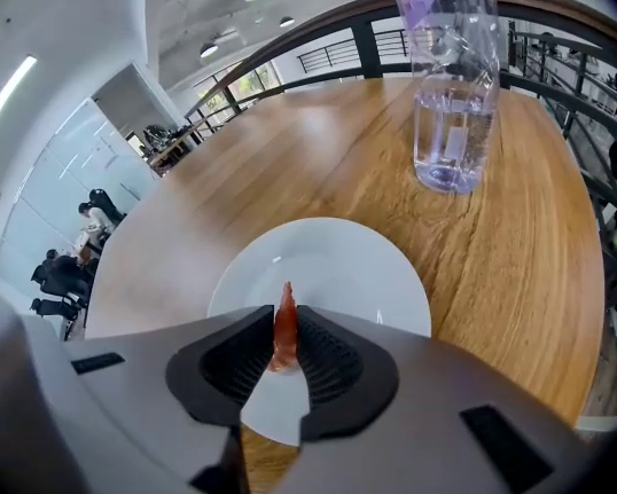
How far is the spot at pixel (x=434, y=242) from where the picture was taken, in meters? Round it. 0.11 meters
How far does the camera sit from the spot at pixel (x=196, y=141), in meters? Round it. 1.75 meters
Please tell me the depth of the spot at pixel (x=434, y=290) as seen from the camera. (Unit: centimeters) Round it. 9 centimeters
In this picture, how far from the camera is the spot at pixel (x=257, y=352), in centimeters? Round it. 9 centimeters
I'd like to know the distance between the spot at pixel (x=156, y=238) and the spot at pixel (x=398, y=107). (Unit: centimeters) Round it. 45 centimeters
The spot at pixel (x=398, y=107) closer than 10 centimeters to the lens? No
